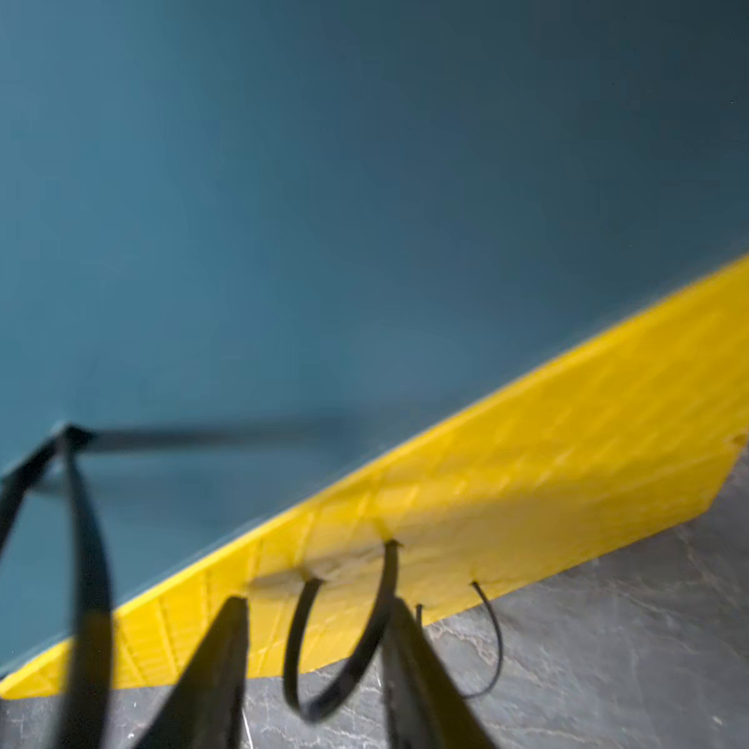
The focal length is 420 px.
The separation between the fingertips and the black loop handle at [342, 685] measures 0.5 inches.
